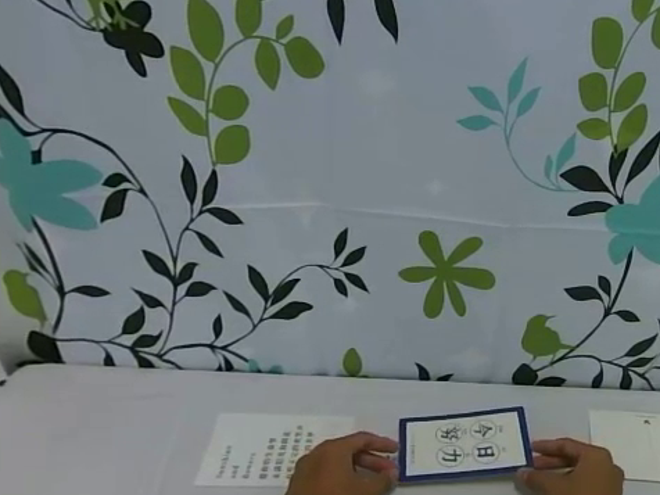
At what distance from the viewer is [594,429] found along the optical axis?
74.0 centimetres

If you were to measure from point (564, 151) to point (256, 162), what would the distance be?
0.279m

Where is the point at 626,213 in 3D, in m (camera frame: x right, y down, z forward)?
(0.291, -0.038, 0.625)

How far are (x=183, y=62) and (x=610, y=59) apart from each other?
1.130ft

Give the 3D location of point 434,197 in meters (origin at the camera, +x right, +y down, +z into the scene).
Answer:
(0.100, -0.054, 0.653)

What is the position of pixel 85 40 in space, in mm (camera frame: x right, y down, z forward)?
(-174, -174, 586)

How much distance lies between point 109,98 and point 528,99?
340 millimetres

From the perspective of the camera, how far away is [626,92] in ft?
1.776

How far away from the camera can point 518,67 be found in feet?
1.779

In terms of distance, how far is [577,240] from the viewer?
2.159 ft

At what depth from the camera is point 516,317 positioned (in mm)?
744

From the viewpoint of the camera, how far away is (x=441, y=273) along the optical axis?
2.346 feet

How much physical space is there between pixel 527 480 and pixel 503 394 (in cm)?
13.8

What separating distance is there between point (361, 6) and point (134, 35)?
0.565 feet

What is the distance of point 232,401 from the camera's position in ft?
2.707

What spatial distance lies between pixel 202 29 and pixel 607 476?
0.558 m

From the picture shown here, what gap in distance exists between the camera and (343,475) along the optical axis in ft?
2.088

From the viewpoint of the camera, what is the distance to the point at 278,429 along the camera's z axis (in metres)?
0.780
